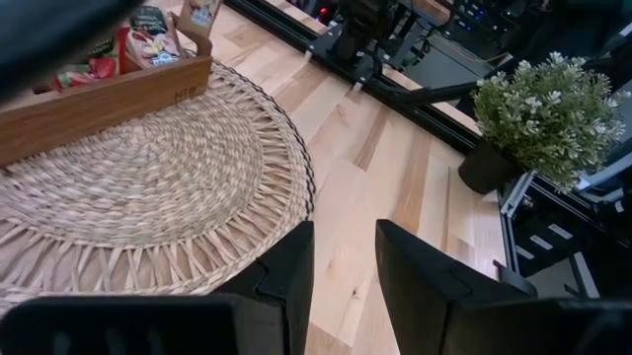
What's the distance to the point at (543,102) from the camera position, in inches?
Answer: 15.5 in
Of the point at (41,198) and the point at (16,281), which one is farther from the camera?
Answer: the point at (41,198)
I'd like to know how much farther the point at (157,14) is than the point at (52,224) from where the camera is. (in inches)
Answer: 4.0 in
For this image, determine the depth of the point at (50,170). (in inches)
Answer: 9.9 in
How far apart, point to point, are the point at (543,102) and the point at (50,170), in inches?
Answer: 20.6 in
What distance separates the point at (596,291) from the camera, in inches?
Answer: 79.6 in
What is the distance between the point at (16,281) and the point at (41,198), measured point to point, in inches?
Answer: 2.5 in
